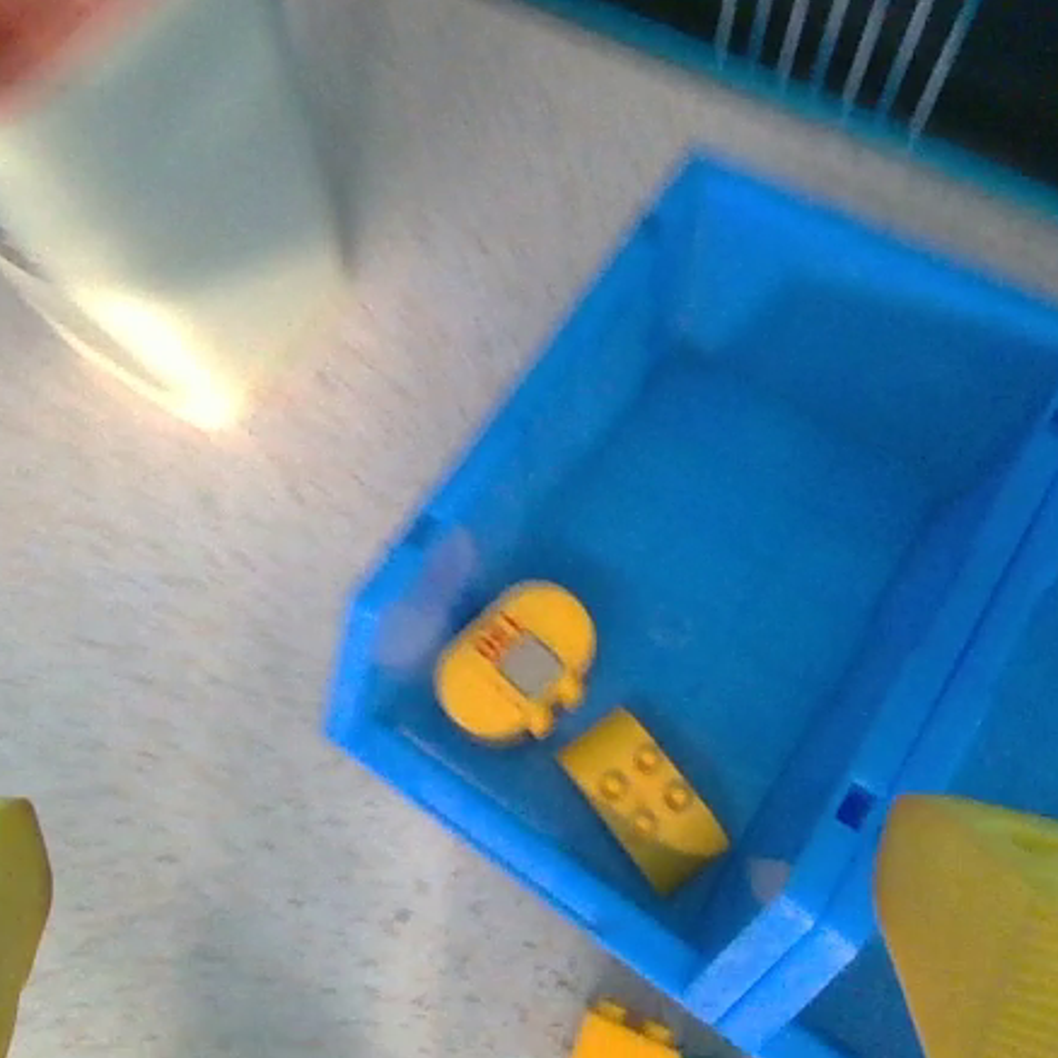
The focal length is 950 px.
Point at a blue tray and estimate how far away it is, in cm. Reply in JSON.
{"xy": [783, 450], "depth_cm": 39.9}
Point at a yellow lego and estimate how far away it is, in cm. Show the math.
Pixel: (631, 786)
Edge pixels: (592, 729), (696, 868)
Apparent size = sqrt((696 - 592)^2 + (868 - 729)^2) = 174 px
Real size ≈ 5.9 cm
Depth = focal length * real size / apparent size = 950 * 5.9 / 174 = 32.2 cm
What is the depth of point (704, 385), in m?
0.41
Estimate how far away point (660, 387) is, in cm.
41.2
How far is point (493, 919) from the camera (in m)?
0.35
